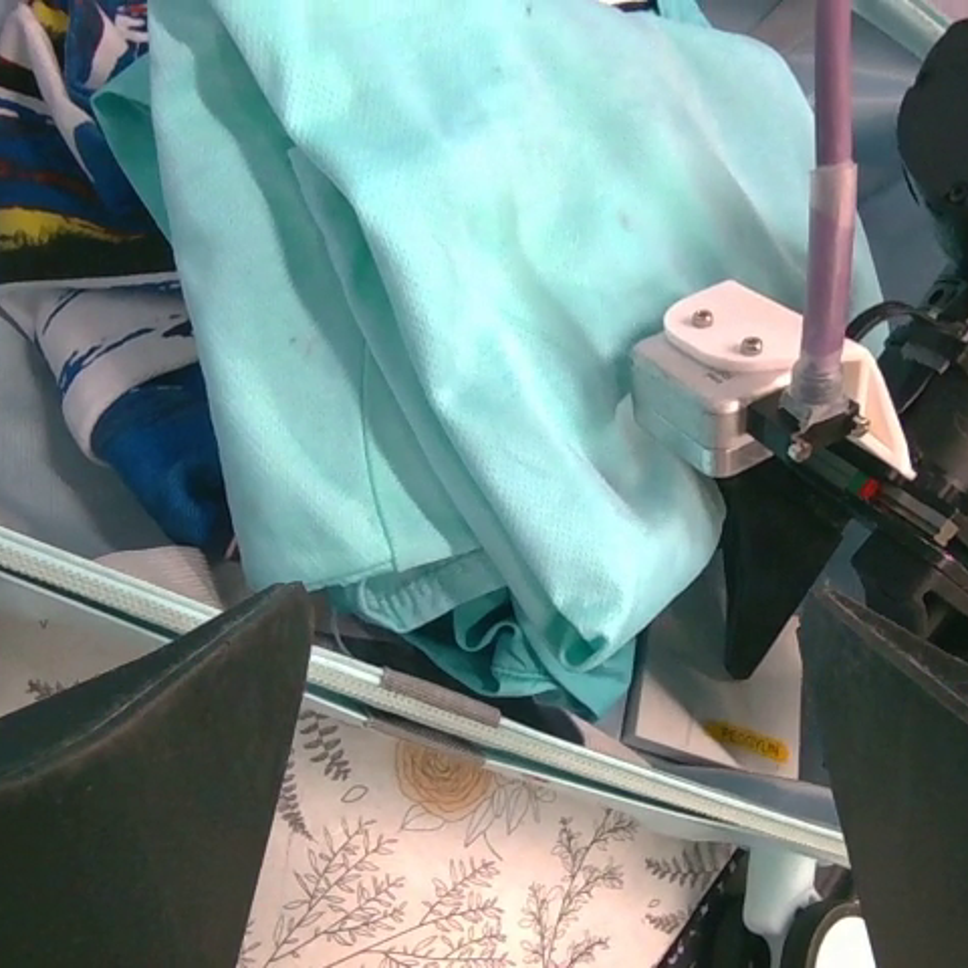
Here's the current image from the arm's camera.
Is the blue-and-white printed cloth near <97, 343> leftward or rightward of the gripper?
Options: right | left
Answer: left
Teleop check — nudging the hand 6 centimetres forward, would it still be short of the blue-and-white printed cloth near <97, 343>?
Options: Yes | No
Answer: Yes
